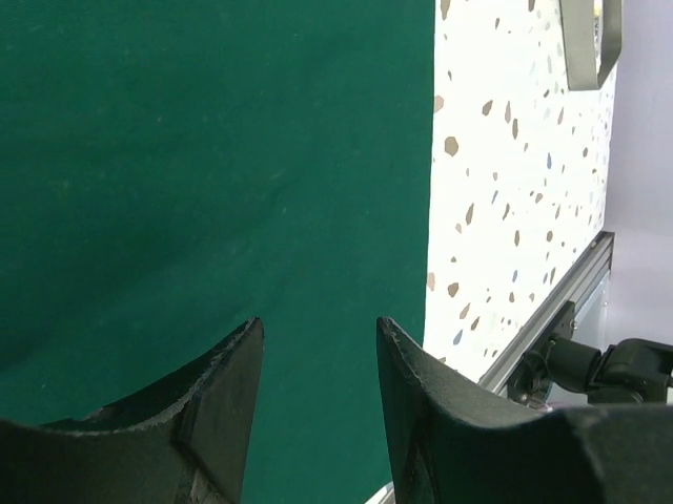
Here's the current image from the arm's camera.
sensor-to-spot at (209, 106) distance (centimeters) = 18.2
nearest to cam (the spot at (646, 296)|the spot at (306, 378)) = spot at (306, 378)
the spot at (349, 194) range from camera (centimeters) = 25.4
